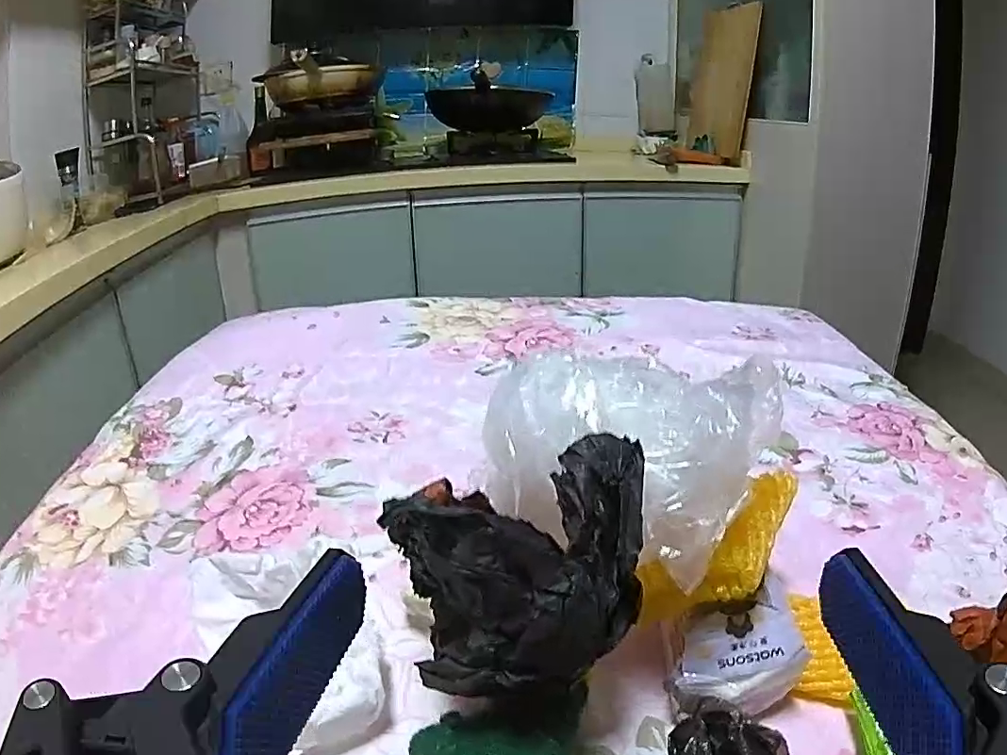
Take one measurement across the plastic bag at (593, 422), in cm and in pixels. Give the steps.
Actual size: about 9.0 cm
Edges: (495, 385), (749, 482)
Size in pixels = sqrt((749 - 495)^2 + (482 - 385)^2) = 272 px
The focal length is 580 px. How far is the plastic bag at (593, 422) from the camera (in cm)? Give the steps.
Depth = focal length * actual size / size in pixels = 580 * 9.0 / 272 = 19.2 cm
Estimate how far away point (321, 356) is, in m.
0.451
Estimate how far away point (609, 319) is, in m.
0.542
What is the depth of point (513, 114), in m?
1.276
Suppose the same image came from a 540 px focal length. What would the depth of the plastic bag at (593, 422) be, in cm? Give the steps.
Depth = focal length * actual size / size in pixels = 540 * 9.0 / 272 = 17.9 cm
